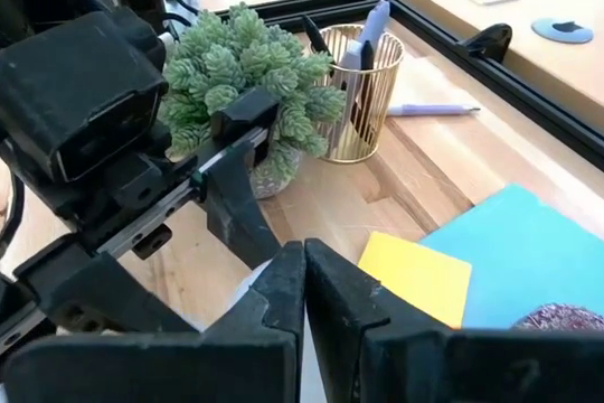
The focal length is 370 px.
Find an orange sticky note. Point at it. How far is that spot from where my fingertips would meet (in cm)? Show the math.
Where the fingertips would meet: at (304, 264), depth: about 10.9 cm
Orange sticky note: at (423, 274), depth: about 26.3 cm
Forward = object depth - fingertip depth = 26.3 - 10.9 = 15.4 cm
Right of the fingertips: about 10.1 cm
Down from the fingertips: about 3.4 cm
Total distance = sqrt(forward^2 + right^2 + down^2) = sqrt(15.4^2 + 10.1^2 + 3.4^2) = 18.7 cm
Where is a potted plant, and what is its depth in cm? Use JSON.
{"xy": [234, 55], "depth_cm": 25.0}
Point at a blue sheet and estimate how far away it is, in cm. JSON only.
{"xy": [543, 263], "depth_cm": 27.3}
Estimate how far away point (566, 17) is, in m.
0.53
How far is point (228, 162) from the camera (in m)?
0.17
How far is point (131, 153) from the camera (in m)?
0.15
